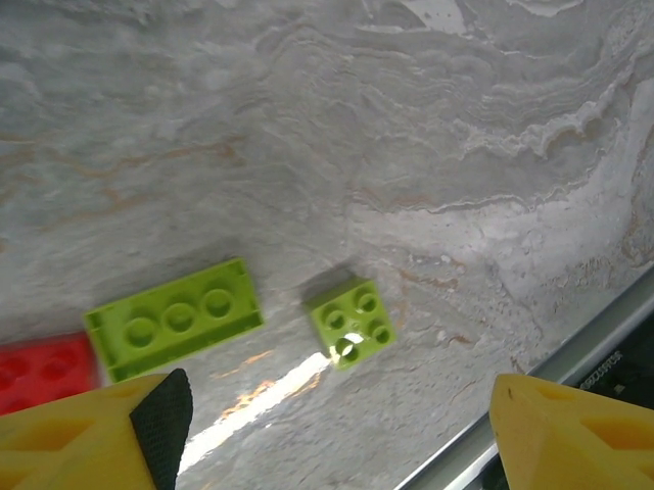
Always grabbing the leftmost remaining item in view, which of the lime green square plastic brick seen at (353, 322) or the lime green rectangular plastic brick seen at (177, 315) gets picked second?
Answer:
the lime green square plastic brick
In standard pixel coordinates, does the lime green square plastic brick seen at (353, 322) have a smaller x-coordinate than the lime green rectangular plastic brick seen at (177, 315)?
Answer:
no
